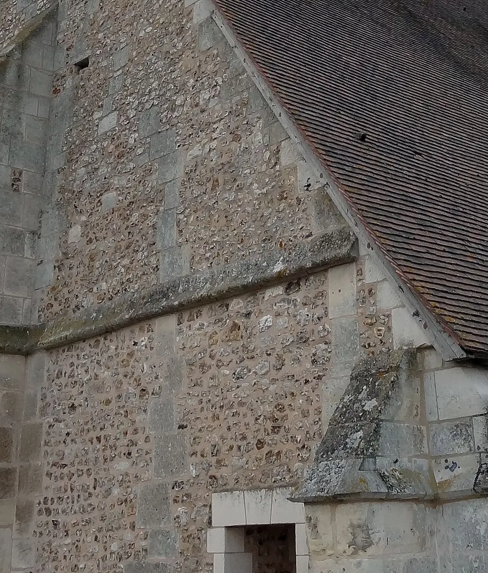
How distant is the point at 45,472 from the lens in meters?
8.39

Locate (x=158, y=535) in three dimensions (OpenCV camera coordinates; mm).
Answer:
(-585, 1710, 7176)

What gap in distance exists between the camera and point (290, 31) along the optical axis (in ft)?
26.1

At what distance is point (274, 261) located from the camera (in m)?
6.63

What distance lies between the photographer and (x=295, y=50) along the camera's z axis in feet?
25.0

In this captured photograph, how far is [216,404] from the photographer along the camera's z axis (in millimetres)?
6944

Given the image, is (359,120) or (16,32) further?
(16,32)

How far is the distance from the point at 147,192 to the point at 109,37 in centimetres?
183

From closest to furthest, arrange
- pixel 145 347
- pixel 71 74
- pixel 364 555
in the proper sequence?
1. pixel 364 555
2. pixel 145 347
3. pixel 71 74

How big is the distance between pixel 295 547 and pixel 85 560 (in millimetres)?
1825

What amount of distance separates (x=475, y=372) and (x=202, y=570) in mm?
2463

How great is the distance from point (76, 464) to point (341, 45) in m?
4.05

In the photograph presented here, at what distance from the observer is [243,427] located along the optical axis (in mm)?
6711

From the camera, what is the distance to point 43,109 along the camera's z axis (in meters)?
9.54

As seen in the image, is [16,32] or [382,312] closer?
[382,312]

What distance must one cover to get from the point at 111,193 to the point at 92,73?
4.53 ft

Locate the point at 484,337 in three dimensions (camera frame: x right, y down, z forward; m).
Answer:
(1.29, 0.27, 5.37)

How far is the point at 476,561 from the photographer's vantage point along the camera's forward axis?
17.0ft

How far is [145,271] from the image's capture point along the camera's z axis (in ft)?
25.8

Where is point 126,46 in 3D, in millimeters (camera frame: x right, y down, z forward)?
(-1044, -2121, 8716)

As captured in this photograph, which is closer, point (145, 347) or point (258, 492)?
point (258, 492)

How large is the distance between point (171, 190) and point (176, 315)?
1.02 m

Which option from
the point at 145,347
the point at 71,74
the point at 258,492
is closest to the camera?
the point at 258,492
